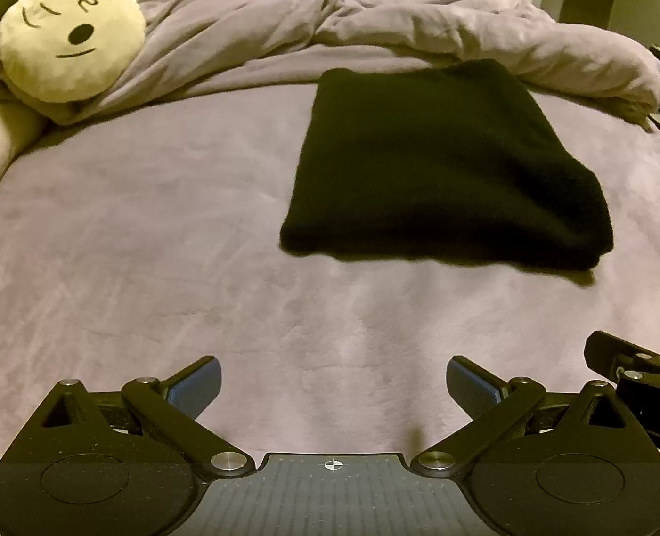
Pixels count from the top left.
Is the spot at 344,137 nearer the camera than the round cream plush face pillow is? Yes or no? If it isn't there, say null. yes
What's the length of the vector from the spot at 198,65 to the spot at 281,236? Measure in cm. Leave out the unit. 38.9
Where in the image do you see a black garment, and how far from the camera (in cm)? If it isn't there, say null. 439,164, 25.8 cm
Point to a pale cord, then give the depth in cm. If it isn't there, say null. null
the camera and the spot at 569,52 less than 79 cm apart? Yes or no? yes
